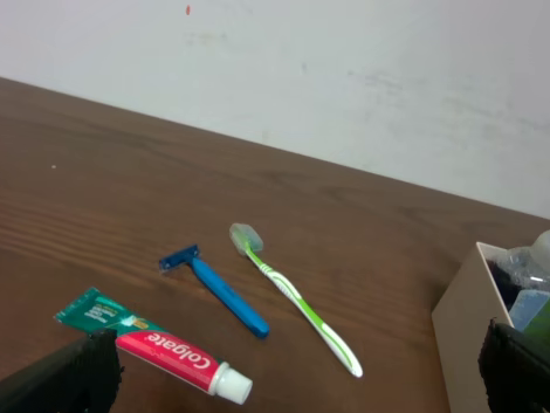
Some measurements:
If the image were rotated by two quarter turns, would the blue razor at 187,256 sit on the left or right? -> Right.
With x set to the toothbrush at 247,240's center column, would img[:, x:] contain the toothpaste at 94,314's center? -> No.
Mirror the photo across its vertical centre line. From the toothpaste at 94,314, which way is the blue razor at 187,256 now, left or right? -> Left.
